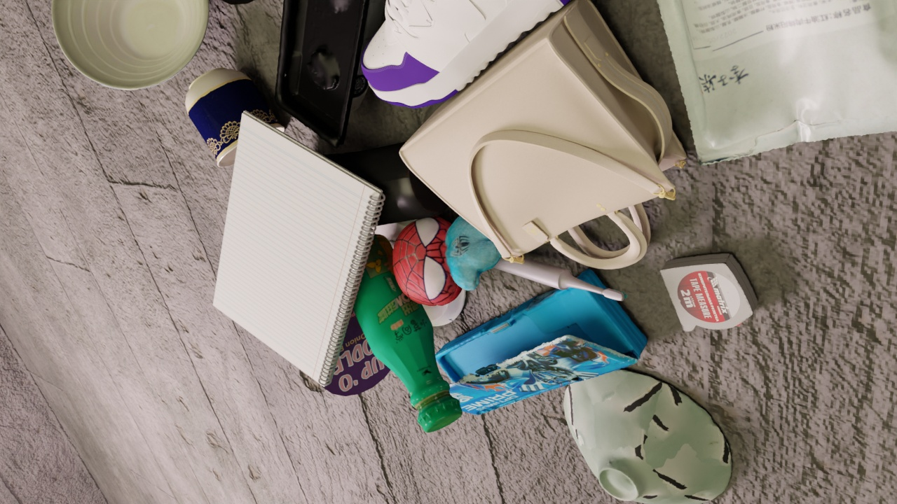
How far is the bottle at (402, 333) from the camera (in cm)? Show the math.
Opposite edges: (370, 248), (458, 418)
Physical span ~ 19.8 cm
Apparent span = sqrt((458 - 370)**2 + (418 - 248)**2) = 191 px
Focal length ~ 640 px
Distance from the camera = focal length * physical span / apparent span = 640 * 19.8 / 191 = 66.3 cm
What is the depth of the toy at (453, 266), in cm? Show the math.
Opposite edges: (392, 257), (501, 257)
Physical span ~ 10.6 cm
Apparent span = 501 - 392 = 109 px
Distance from the camera = focal length * physical span / apparent span = 640 * 10.6 / 109 = 62.2 cm
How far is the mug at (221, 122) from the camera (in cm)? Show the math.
Opposite edges: (188, 87), (234, 161)
Physical span ~ 10.0 cm
Apparent span = sqrt((234 - 188)**2 + (161 - 87)**2) = 87 px
Distance from the camera = focal length * physical span / apparent span = 640 * 10.0 / 87 = 73.6 cm
